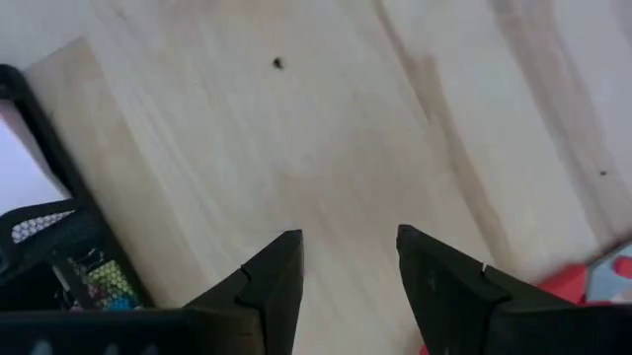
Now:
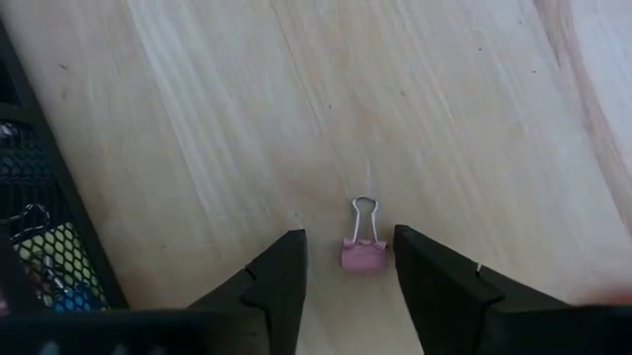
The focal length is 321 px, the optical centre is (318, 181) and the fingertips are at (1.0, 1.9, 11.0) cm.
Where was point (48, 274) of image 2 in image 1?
[109, 291]
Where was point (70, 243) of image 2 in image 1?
[116, 272]
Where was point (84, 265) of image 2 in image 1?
[125, 284]
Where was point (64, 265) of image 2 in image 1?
[117, 285]
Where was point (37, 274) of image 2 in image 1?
[102, 292]
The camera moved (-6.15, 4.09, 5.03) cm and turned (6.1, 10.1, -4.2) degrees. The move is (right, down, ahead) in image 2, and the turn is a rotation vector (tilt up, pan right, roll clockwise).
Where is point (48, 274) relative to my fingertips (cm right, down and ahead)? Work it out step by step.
In image 1: (109, 291)
Lens distortion: small
Corrected for the turn = (109, 291) rotated by (-6.1, -10.1, 4.2) degrees = (-7, 330)
Parallax in y = 330 - 274 = 56 px
Pixels from centre = 330 - 181 = 149 px
Depth = (focal length * move down - pixels from centre * move ahead) / parallax = (321 * 4.09 - 149 * 5.03) / 56 = (1312.89 - 749.47) / 56 = 563.42 / 56 = 10.1 cm
Right of the camera = (x - centre x) * depth / focal length = (48 - 318) * 10.1 / 321 = -8.5 cm
Down from the camera = (y - centre y) * depth / focal length = (274 - 181) * 10.1 / 321 = 2.9 cm
From the fingertips = (right, down, depth) - fingertips = (-8.5, 2.9, 10.1) - (1.0, 1.9, 11.0) = (-9.5, 1.0, -0.9) cm
Would closing now pinch that exact spot? no
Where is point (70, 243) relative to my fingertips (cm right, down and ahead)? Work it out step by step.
In image 1: (116, 272)
Lens distortion: small
Corrected for the turn = (116, 272) rotated by (-6.1, -10.1, 4.2) degrees = (7, 307)
Parallax in y = 307 - 243 = 64 px
Pixels from centre = 307 - 181 = 126 px
Depth = (focal length * move down - pixels from centre * move ahead) / parallax = (321 * 4.09 - 126 * 5.03) / 64 = (1312.89 - 633.78) / 64 = 679.11 / 64 = 10.6 cm
Right of the camera = (x - centre x) * depth / focal length = (70 - 318) * 10.6 / 321 = -8.2 cm
Down from the camera = (y - centre y) * depth / focal length = (243 - 181) * 10.6 / 321 = 2.0 cm
From the fingertips = (right, down, depth) - fingertips = (-8.2, 2.0, 10.6) - (1.0, 1.9, 11.0) = (-9.2, 0.1, -0.4) cm
Would closing now pinch that exact spot? no
